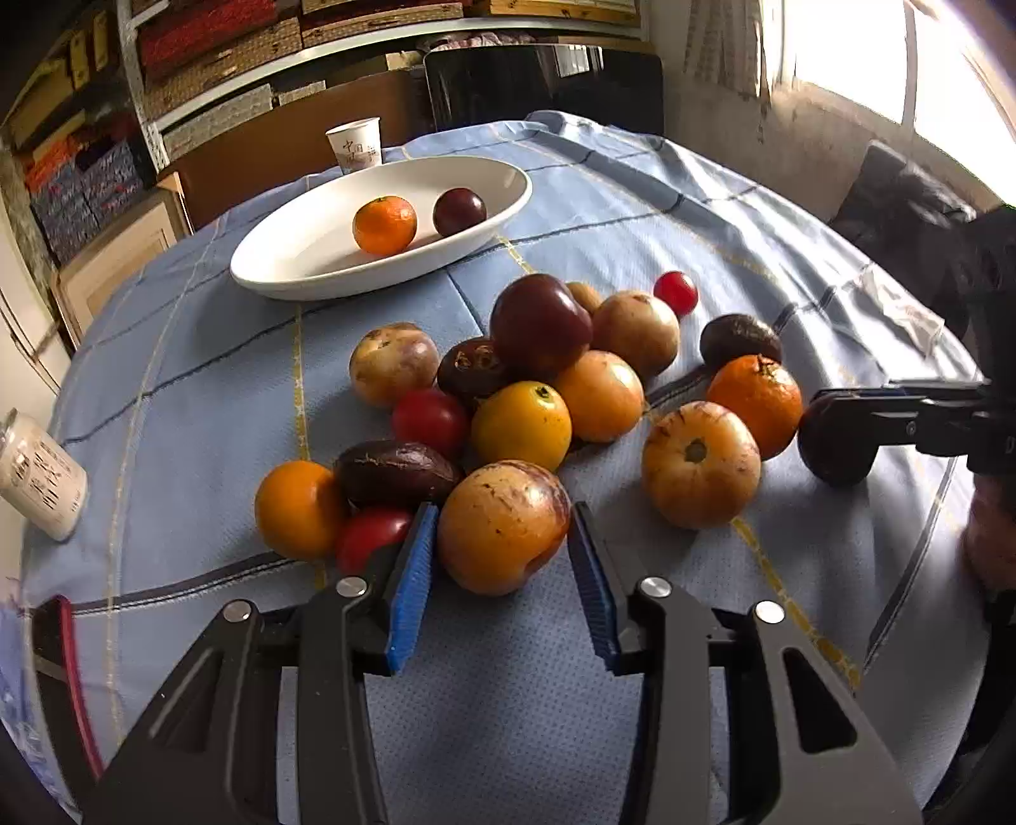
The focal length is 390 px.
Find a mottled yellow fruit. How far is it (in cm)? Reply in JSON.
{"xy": [500, 526], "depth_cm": 10.3}
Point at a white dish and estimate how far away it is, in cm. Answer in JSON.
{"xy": [299, 254], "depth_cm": 29.0}
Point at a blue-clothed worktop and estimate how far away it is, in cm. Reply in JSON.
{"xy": [561, 719], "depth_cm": 9.3}
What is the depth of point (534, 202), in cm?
32.0
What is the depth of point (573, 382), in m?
0.149
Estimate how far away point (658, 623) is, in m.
0.067
